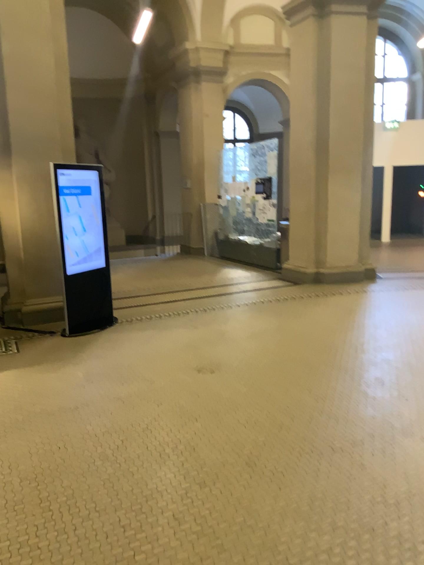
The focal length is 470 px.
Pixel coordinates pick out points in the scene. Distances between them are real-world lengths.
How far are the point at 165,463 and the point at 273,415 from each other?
86 centimetres

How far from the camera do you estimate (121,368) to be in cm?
404

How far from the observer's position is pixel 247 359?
13.6ft

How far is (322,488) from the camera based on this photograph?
2357 millimetres

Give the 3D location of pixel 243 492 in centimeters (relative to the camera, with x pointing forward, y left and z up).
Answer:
(234, -16, -108)

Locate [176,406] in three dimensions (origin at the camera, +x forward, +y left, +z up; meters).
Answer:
(3.30, 0.24, -0.92)

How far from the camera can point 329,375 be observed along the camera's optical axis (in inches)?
148

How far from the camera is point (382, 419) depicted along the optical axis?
3.05 metres

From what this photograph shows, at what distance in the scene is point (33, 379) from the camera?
3.84 m

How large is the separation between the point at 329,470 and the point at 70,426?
5.39 ft

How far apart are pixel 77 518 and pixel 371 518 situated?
136cm

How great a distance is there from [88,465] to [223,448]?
0.77m

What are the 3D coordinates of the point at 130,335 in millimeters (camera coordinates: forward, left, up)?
(4957, 858, -629)

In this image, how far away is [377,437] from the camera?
283 cm

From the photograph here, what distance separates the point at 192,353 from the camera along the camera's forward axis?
14.3ft

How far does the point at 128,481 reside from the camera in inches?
96.7
